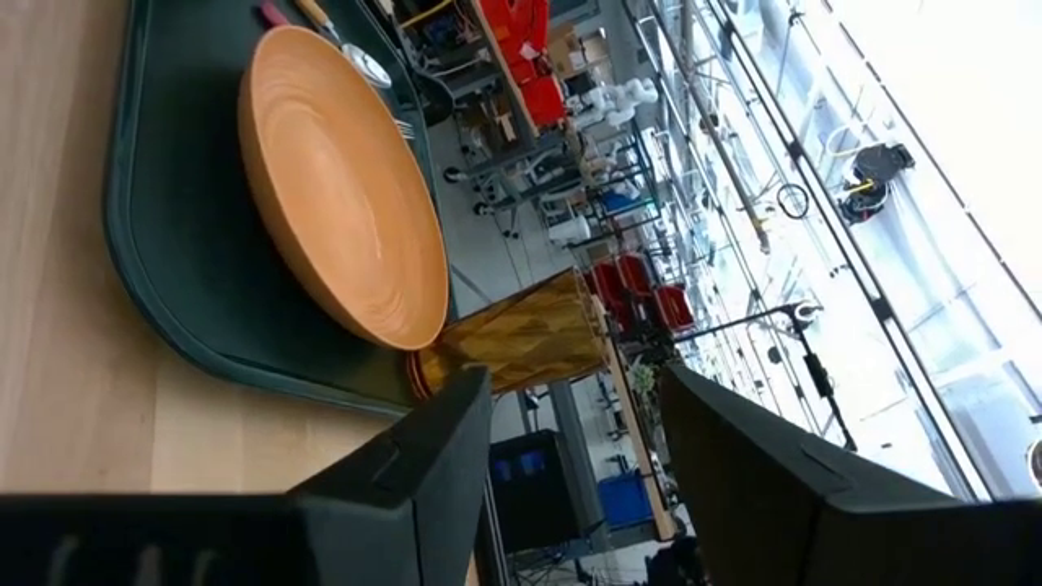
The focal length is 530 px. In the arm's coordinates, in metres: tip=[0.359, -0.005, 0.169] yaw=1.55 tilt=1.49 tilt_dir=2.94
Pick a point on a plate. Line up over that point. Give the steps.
Plate: at (342, 197)
Spot straight below the gripper: left of the image
Offset right in the image ≈ 0.009 m
Offset up in the image ≈ 0.311 m
Image right, in the arm's axes = (cos(yaw), sin(yaw)) = (cos(1.55), sin(1.55)) = (0.021, 1.000)
Image up, in the arm's axes = (-sin(yaw), cos(yaw)) = (-1.000, 0.021)
Move = offset right · image right + offset up · image up = 0.009 · (0.021, 1.000) + 0.311 · (-1.000, 0.021) = (-0.311, 0.016) m
Goal = tip + move = (0.359, -0.005) + (-0.311, 0.016) = (0.048, 0.011) m
Length of the move = √((-0.311)² + 0.016²) = 0.311 m
Lined up before moving (within 0.02 m)? 0.311 ≥ 0.02, so no
